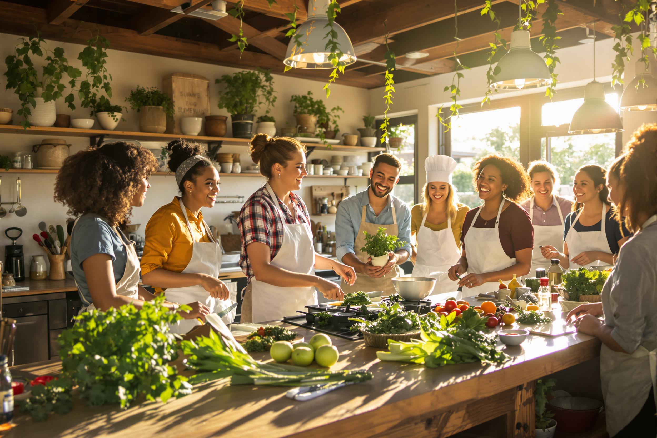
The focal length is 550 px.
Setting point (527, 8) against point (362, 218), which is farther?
point (362, 218)

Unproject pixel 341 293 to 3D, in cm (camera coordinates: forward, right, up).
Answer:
(262, 6, -35)

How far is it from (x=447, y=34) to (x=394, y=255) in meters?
2.61

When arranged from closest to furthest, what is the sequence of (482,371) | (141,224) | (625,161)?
(482,371), (625,161), (141,224)

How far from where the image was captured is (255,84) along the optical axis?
18.1 feet

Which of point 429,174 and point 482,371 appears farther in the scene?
point 429,174

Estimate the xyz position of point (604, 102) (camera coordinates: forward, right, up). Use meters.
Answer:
(3.47, 1.74, 0.74)

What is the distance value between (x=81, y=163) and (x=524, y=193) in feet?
8.78

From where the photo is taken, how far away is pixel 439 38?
506 centimetres

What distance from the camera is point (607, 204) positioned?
4031mm

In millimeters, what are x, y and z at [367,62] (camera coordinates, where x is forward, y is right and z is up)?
(5660, 406, 1611)

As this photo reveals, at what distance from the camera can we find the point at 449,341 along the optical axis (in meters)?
1.78

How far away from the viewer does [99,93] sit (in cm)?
491

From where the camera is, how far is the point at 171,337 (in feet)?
4.84

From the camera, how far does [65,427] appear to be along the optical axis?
129 centimetres

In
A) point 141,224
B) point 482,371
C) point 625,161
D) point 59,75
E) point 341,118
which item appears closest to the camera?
point 482,371

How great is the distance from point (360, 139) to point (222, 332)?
16.8 ft

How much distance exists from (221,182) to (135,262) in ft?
11.1

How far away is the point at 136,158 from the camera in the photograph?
2322 mm

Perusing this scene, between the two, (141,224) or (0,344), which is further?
(141,224)

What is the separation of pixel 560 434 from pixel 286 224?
163cm

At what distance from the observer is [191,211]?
305 centimetres

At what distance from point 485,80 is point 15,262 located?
4632 millimetres
